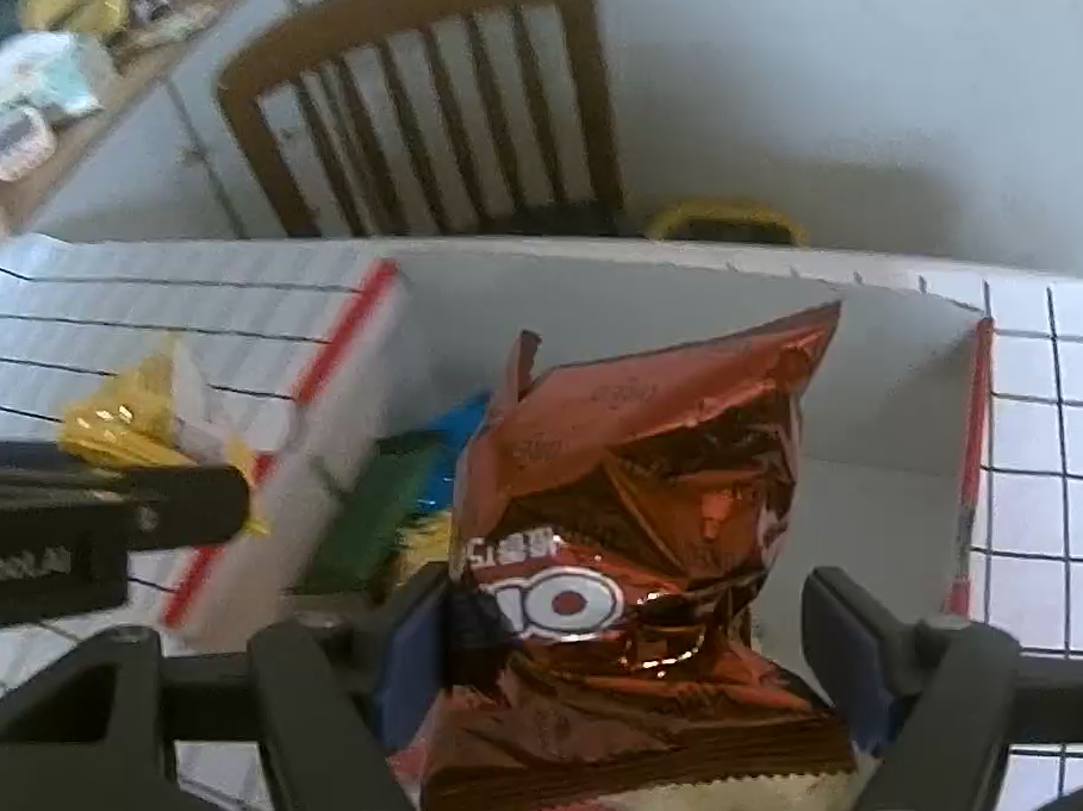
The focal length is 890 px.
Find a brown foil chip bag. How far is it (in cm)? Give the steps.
Location: (627, 491)
Edge pixels: (625, 356), (638, 786)
Apparent span = sqrt((638 - 625)**2 + (786 - 356)**2) = 430 px
Physical span ~ 6.6 cm
Depth = focal length * physical span / apparent span = 890 * 6.6 / 430 = 13.7 cm
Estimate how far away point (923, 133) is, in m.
1.139
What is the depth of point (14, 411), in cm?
54.2
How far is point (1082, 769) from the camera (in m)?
0.292
